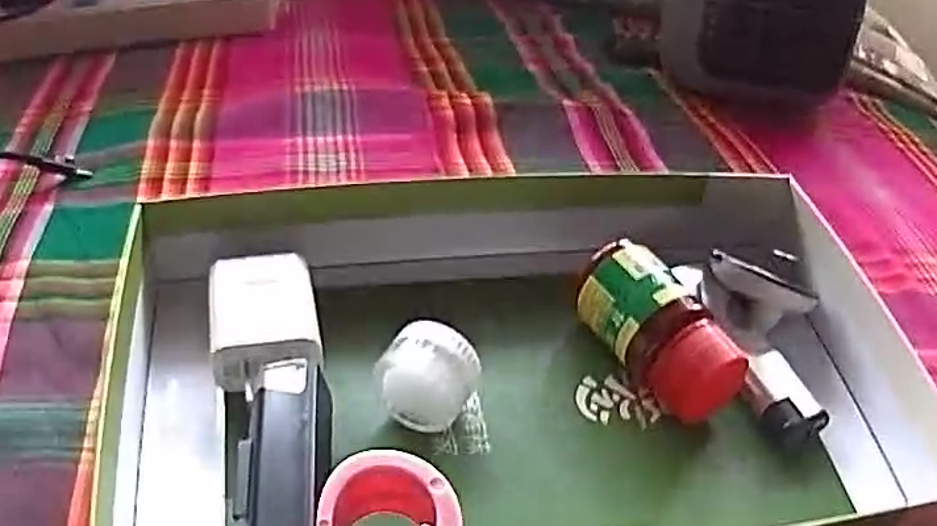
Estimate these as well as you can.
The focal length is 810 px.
### If you cut the photo in half but wanted to keep the white charger, which half would you keep, right or left?
left

### Where would you grab the red-capped bottle at pixel (661, 330), its left or right side, to pull it out toward the nearest side edge of the image?
right

### Would choosing the red-capped bottle at pixel (661, 330) be an error if the request was for whichever of the red-capped bottle at pixel (661, 330) and the white charger is further right in the image?
no

